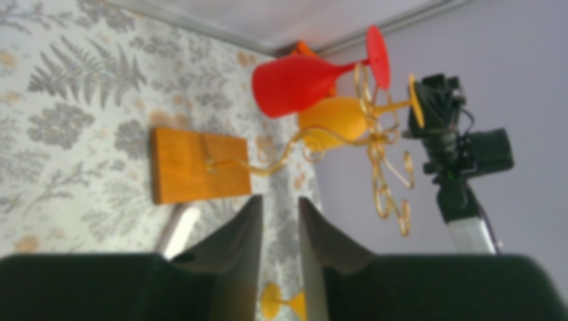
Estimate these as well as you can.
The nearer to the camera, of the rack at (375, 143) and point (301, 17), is the rack at (375, 143).
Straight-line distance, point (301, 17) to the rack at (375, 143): 452 mm.
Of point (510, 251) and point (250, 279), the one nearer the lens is point (250, 279).
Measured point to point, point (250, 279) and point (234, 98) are 580 mm apart.
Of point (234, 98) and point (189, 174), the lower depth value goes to point (189, 174).
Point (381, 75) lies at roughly 336 mm from the camera.
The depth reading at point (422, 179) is 820 mm.
